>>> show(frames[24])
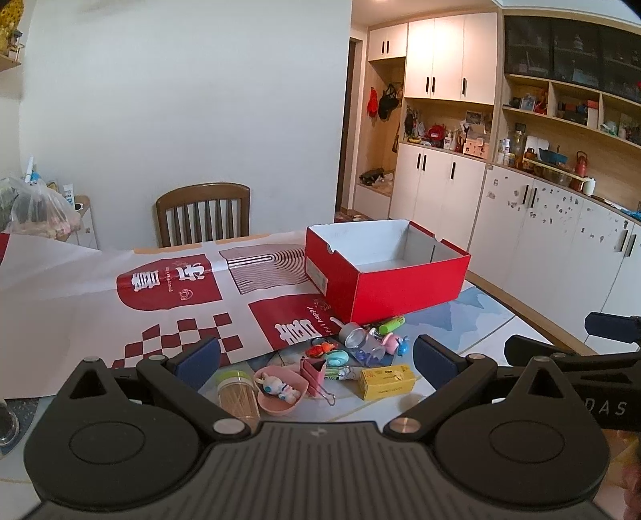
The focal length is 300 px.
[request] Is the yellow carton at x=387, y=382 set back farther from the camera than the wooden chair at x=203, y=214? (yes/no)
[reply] no
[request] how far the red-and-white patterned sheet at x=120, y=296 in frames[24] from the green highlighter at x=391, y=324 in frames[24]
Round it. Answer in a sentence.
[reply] Measured in 3D, the distance from the red-and-white patterned sheet at x=120, y=296 in frames[24] to the green highlighter at x=391, y=324 in frames[24] is 0.52 m.
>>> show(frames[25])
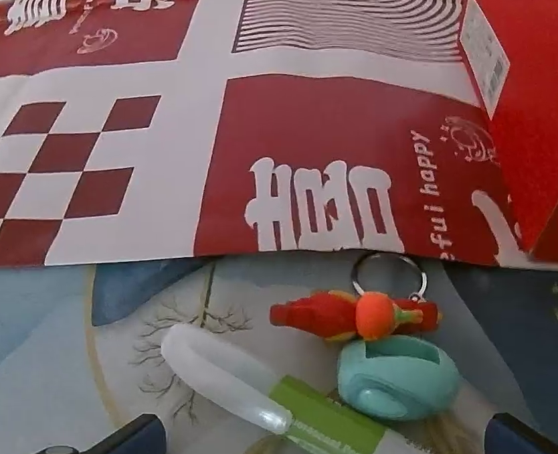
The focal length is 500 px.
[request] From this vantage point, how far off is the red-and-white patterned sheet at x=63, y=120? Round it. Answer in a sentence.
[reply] Relative to the camera, the red-and-white patterned sheet at x=63, y=120 sits at a depth of 0.27 m.
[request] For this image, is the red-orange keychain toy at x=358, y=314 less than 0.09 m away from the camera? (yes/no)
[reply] no
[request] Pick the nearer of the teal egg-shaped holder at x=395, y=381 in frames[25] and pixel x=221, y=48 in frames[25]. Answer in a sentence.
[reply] In the depth comparison of the teal egg-shaped holder at x=395, y=381 in frames[25] and pixel x=221, y=48 in frames[25], the closer one is the teal egg-shaped holder at x=395, y=381 in frames[25].
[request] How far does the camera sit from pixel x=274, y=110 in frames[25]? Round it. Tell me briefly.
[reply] Pixel x=274, y=110 in frames[25] sits 0.26 m from the camera.
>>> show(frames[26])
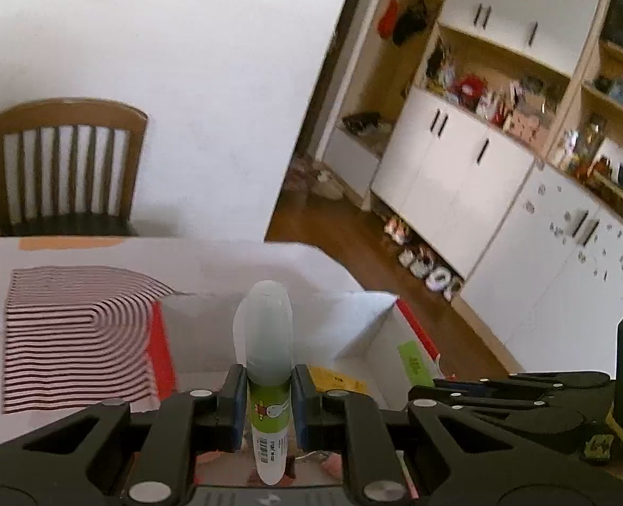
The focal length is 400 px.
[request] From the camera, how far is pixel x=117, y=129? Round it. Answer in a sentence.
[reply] Seen from the camera, pixel x=117, y=129 lies at a depth of 0.99 m.
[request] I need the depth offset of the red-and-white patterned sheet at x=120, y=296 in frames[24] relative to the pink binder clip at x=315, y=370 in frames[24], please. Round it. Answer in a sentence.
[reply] The difference in camera distance, the red-and-white patterned sheet at x=120, y=296 in frames[24] minus the pink binder clip at x=315, y=370 in frames[24], is 0.16 m.
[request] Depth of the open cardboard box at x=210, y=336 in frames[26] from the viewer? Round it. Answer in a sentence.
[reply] The distance from the camera to the open cardboard box at x=210, y=336 in frames[26] is 0.38 m.
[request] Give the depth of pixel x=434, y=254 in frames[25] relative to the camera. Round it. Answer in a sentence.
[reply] The picture puts pixel x=434, y=254 in frames[25] at a depth of 0.19 m.
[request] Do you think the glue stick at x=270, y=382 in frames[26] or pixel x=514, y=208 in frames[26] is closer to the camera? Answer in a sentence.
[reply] Of the glue stick at x=270, y=382 in frames[26] and pixel x=514, y=208 in frames[26], the camera is closer to the glue stick at x=270, y=382 in frames[26].
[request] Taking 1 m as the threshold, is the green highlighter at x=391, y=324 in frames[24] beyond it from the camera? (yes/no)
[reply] no
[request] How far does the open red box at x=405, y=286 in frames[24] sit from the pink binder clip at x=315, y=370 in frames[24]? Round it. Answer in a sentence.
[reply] In the real scene, the pink binder clip at x=315, y=370 in frames[24] and the open red box at x=405, y=286 in frames[24] are separated by 0.24 m, point to point.
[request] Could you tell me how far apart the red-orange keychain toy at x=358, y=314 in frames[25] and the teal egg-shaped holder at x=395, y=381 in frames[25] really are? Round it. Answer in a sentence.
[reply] Taking depth into account, the red-orange keychain toy at x=358, y=314 in frames[25] and the teal egg-shaped holder at x=395, y=381 in frames[25] are 0.02 m apart.
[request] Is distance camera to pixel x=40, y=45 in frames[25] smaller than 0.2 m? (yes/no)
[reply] no
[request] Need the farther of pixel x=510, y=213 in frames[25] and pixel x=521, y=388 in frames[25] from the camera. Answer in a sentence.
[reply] Between pixel x=521, y=388 in frames[25] and pixel x=510, y=213 in frames[25], the one that lies farther from the camera is pixel x=510, y=213 in frames[25].
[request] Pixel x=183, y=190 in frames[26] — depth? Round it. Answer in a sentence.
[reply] The range from the camera to pixel x=183, y=190 in frames[26] is 1.27 m.
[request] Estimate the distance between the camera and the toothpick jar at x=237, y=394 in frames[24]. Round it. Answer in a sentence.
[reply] The camera sees the toothpick jar at x=237, y=394 in frames[24] at a depth of 0.32 m.
